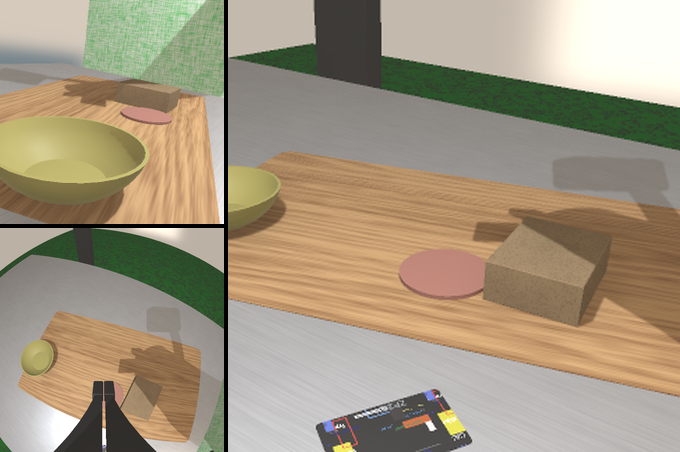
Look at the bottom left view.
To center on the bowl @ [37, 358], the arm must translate left.
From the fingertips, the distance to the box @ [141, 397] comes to 24.8 cm.
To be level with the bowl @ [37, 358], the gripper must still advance 28.0 cm.
